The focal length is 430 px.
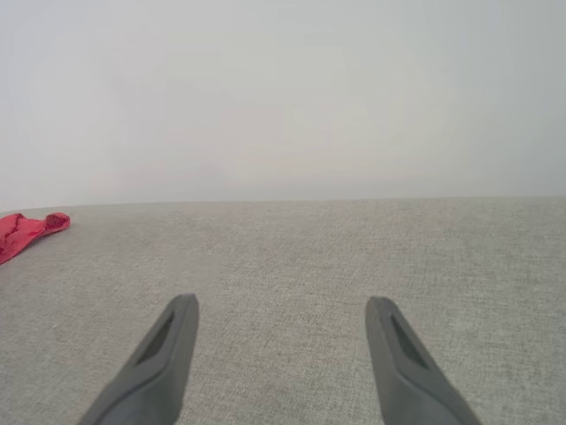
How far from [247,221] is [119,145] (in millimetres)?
318

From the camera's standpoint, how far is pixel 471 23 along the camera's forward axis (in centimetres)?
37.4

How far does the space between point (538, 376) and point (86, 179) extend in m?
0.588

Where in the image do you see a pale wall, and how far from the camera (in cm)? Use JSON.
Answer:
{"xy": [277, 53], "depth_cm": 44.6}

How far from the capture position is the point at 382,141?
1.484 feet

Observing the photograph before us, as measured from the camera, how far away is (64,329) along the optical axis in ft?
0.848

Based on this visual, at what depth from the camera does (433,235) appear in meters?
0.255

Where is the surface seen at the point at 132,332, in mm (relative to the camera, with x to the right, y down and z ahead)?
(-86, 69, 239)

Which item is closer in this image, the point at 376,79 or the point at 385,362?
the point at 385,362

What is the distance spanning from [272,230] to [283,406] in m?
0.146

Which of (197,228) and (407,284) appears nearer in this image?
(407,284)

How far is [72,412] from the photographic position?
199mm

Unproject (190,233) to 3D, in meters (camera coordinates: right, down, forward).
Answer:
(-0.073, 0.017, 0.334)

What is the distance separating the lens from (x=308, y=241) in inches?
11.06

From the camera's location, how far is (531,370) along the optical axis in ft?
0.527

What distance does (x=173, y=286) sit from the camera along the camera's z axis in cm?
27.2

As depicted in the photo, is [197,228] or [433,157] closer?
[197,228]

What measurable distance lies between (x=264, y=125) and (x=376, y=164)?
13.3cm
